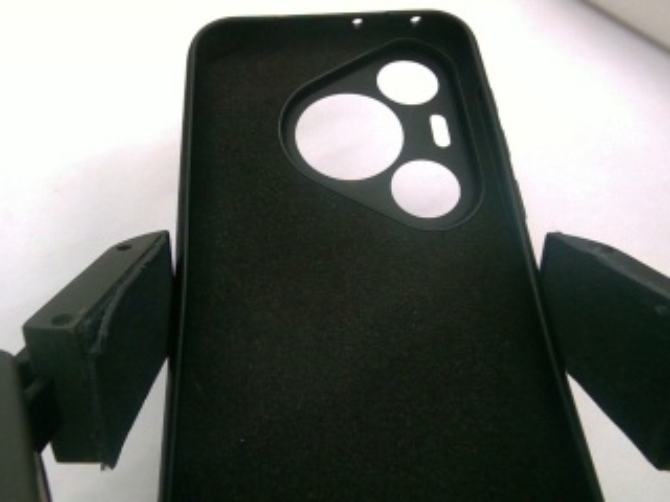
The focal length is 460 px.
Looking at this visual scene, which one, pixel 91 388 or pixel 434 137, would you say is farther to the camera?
pixel 434 137

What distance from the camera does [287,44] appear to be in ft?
0.391

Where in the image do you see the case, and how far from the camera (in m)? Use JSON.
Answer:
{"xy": [356, 260], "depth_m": 0.094}

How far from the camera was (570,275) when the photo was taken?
3.38 inches

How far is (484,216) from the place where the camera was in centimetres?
9.8

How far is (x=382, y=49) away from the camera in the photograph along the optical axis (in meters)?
0.120

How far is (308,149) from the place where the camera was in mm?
217

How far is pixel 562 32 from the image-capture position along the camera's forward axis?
292 mm

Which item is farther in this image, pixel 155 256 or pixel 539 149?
pixel 539 149

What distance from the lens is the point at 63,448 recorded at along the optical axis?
0.209 ft

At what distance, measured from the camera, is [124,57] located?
9.27 inches

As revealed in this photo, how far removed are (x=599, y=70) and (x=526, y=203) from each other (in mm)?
125

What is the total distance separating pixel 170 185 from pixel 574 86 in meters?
0.229

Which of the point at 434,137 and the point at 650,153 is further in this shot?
the point at 650,153

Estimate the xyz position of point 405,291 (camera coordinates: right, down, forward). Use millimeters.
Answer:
(14, 8, 91)

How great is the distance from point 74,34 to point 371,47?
0.674ft

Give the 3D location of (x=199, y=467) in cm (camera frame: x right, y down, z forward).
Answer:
(-2.3, 3.7, 7.7)

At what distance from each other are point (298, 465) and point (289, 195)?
5.4 centimetres
